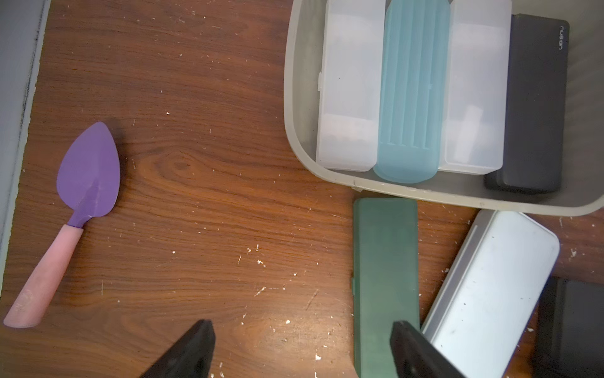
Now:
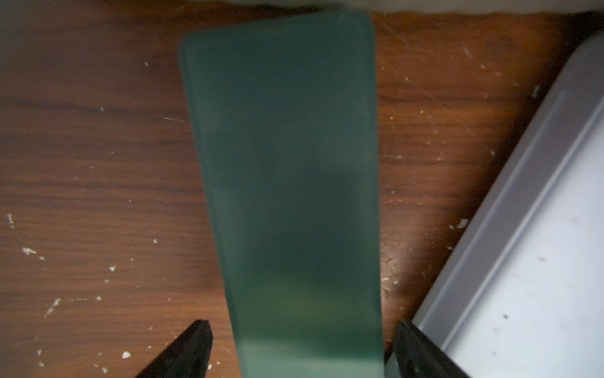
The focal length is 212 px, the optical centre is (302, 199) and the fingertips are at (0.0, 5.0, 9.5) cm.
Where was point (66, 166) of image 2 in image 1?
[289, 228]
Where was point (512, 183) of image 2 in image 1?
[463, 254]
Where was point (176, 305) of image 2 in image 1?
[319, 296]
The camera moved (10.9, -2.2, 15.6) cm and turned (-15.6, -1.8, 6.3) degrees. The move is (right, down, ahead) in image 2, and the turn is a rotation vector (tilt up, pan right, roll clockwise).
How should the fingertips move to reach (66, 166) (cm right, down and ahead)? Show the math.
Match in image 1: (289, 228)
Lens distortion: small
Without the rotation = (289, 228) rotated by (15.6, 1.8, -6.3) degrees = (296, 171)
Shift in x = 296 - 66 = 230 px
Pixels from centre = 296 - 302 = -6 px
Depth = (focal length * move right - pixels from centre * move ahead) / shift = (212 * 10.9 - (-6) * 15.6) / 230 = (2310.8 - (-93.6)) / 230 = 2404.4 / 230 = 10.5 cm
Right of the camera = (x - centre x) * depth / focal length = (66 - 302) * 10.5 / 212 = -11.7 cm
Down from the camera = (y - centre y) * depth / focal length = (166 - 199) * 10.5 / 212 = -1.6 cm
Offset = (right, down, depth) - fingertips = (-11.7, -1.6, 10.5) - (0.0, 5.0, 9.5) = (-11.7, -6.6, 1.0) cm
Would closing now pinch that exact spot? no
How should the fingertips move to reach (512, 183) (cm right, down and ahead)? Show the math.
Match in image 1: (463, 254)
Lens distortion: small, but non-square pixels can throw off triangulation
Depth by eye: about 9.6 cm
Right of the camera = (x - centre x) * depth / focal length = (512 - 302) * 9.6 / 212 = 9.5 cm
Down from the camera = (y - centre y) * depth / focal length = (183 - 199) * 9.6 / 212 = -0.7 cm
Offset = (right, down, depth) - fingertips = (9.5, -0.7, 9.6) - (0.0, 5.0, 9.5) = (9.5, -5.7, 0.1) cm
Would closing now pinch that exact spot? no
